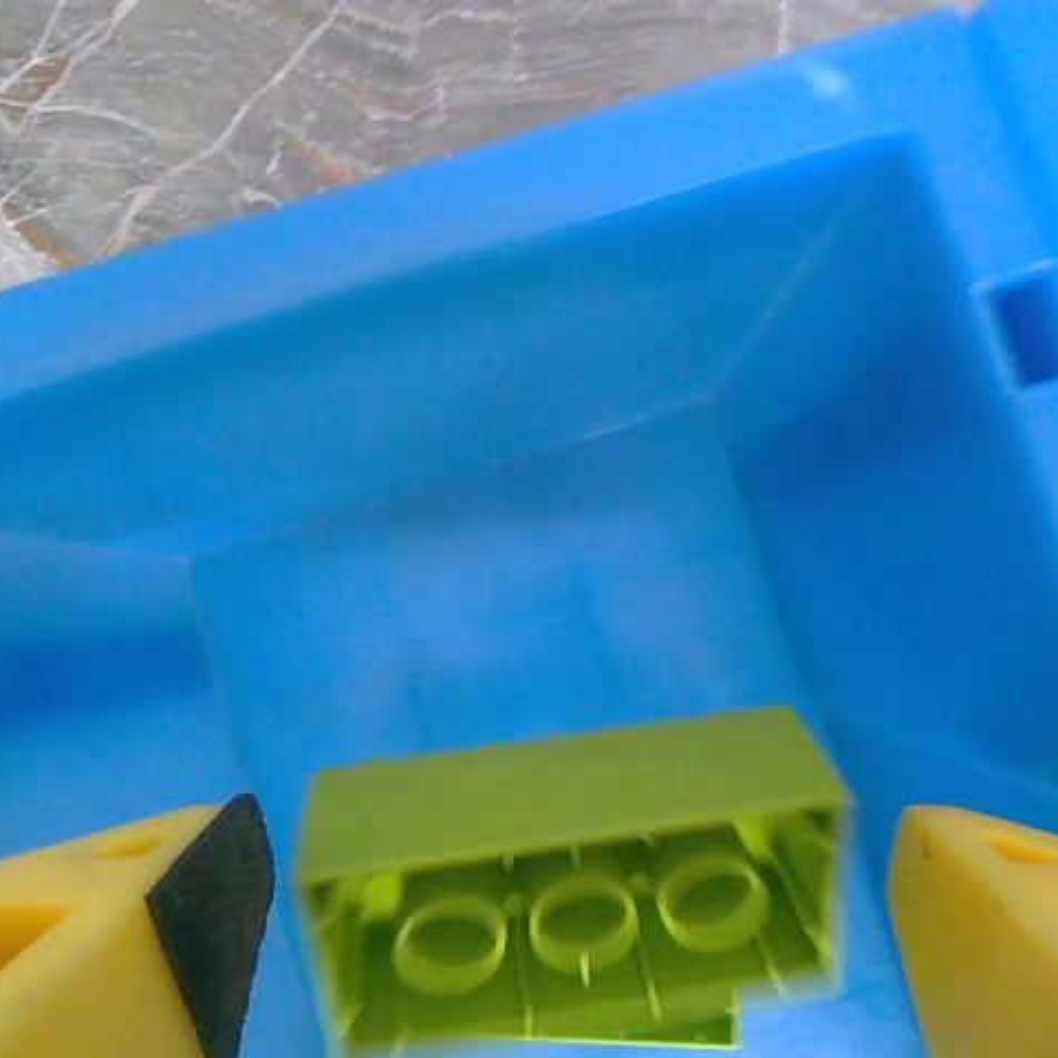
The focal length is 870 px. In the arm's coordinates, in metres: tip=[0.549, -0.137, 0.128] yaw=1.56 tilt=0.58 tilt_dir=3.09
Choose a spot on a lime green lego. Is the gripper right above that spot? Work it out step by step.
Lime green lego: pixel (571, 873)
Going straight down, the gripper lands at: (571, 855)
Offset right in the image ≈ 0.000 m
Offset up in the image ≈ -0.003 m
Image right, in the arm's axes = (cos(yaw), sin(yaw)) = (cos(1.56), sin(1.56)) = (0.011, 1.000)
Image up, in the arm's axes = (-sin(yaw), cos(yaw)) = (-1.000, 0.011)
Move = offset right · image right + offset up · image up = 0.000 · (0.011, 1.000) + (-0.003) · (-1.000, 0.011) = (0.003, 0.000) m
Goal = tip + move = (0.549, -0.137) + (0.003, 0.000) = (0.552, -0.137) m
Length of the move = √(0.003² + 0.000²) = 0.003 m
Lined up (within 0.02 m)? 0.003 < 0.02, so yes
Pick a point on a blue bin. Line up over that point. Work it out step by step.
Blue bin: pixel (503, 287)
Going straight down, the gripper lands at: (571, 855)
Offset right in the image ≈ -0.007 m
Offset up in the image ≈ 0.063 m
Image right, in the arm's axes = (cos(yaw), sin(yaw)) = (cos(1.56), sin(1.56)) = (0.011, 1.000)
Image up, in the arm's axes = (-sin(yaw), cos(yaw)) = (-1.000, 0.011)
Move = offset right · image right + offset up · image up = -0.007 · (0.011, 1.000) + 0.063 · (-1.000, 0.011) = (-0.063, -0.006) m
Goal = tip + move = (0.549, -0.137) + (-0.063, -0.006) = (0.486, -0.143) m
Length of the move = √((-0.063)² + (-0.006)²) = 0.063 m
Lined up before moving (within 0.02 m)? 0.063 ≥ 0.02, so no
